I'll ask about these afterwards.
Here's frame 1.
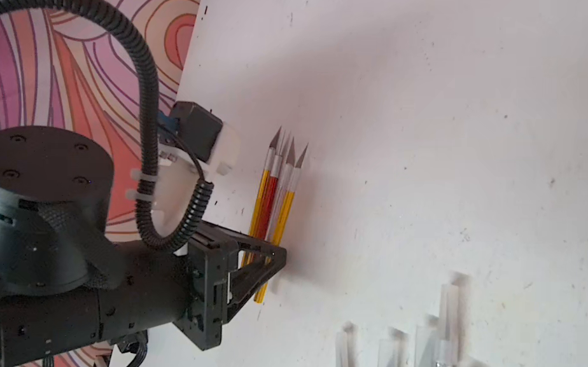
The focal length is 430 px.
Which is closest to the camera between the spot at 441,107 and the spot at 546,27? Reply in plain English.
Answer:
The spot at 546,27 is closer.
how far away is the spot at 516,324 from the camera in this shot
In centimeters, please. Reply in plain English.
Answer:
Somewhere near 20.8 cm.
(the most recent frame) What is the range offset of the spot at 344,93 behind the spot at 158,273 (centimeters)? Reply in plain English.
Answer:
I'd say 8.5 cm.
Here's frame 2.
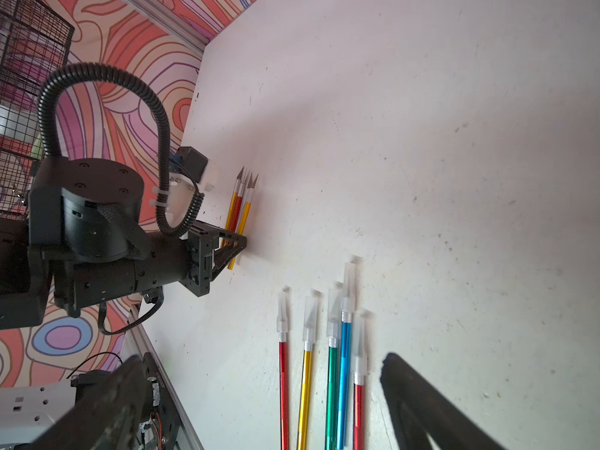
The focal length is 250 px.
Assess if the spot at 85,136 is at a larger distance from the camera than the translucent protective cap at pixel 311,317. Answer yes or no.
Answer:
yes
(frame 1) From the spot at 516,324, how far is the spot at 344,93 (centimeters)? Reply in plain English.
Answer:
The distance is about 22.3 cm.
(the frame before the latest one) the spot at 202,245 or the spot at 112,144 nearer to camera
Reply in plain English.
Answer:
The spot at 202,245 is closer.
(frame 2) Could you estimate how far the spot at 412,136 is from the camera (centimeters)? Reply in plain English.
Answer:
Maybe 23.4 cm.
